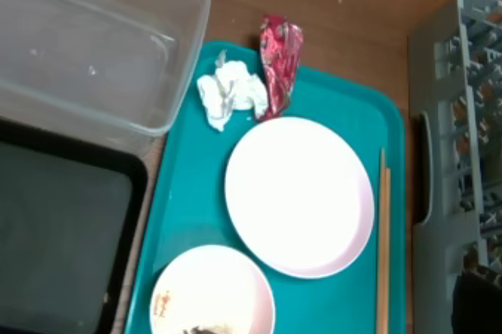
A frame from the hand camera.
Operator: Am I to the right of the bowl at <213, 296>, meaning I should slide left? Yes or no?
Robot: Yes.
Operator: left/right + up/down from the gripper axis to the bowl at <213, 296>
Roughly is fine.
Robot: Left: 1cm; down: 30cm.
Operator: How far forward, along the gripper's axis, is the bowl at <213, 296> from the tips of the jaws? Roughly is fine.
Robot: 28cm.
